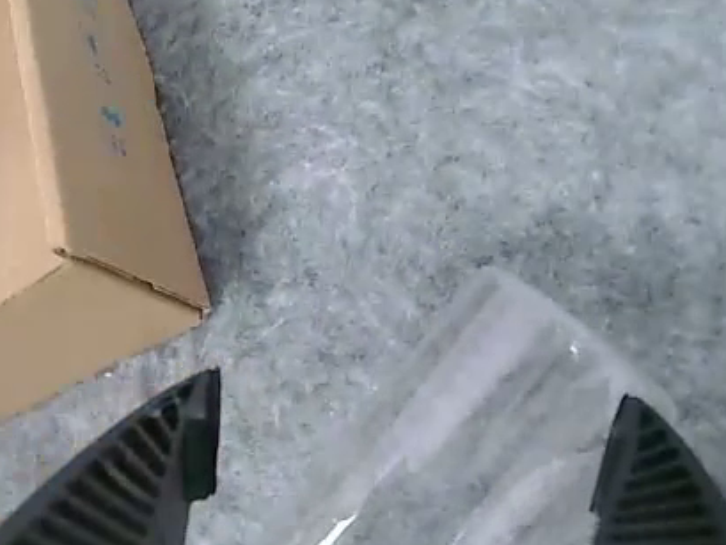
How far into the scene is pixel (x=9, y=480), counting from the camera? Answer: I'd say 22 cm.
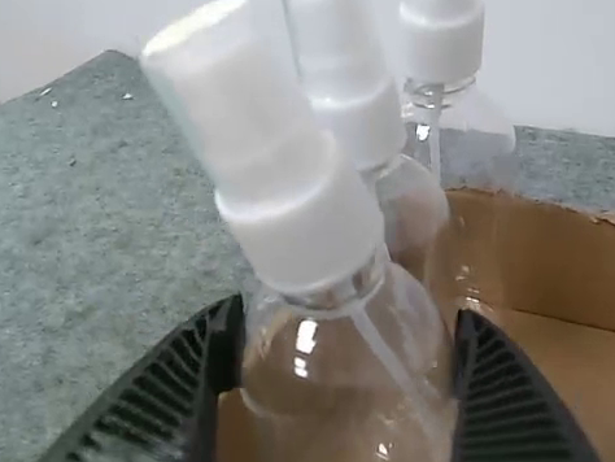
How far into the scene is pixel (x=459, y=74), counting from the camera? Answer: I'd say 16 cm.
